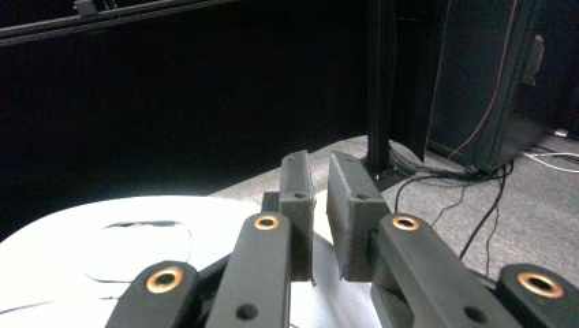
The spot at (484, 105) lies at roughly 1.30 m from the camera.
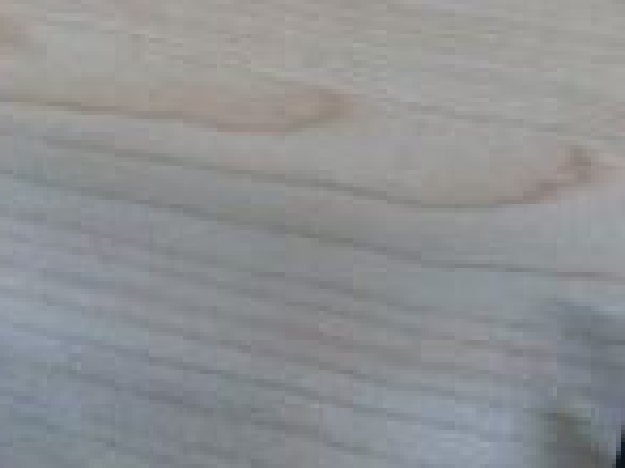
The spot at (478, 461) lies at roughly 0.11 m from the camera.
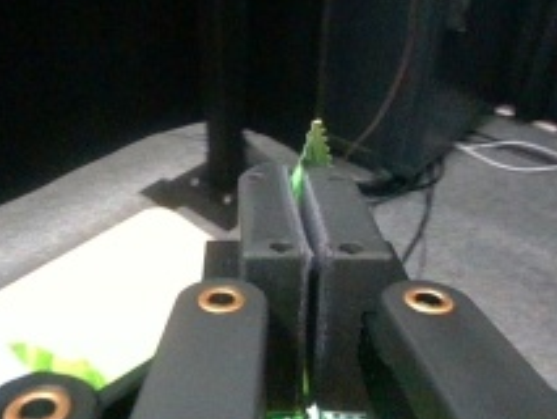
The spot at (228, 72) lies at roughly 1.54 m from the camera.
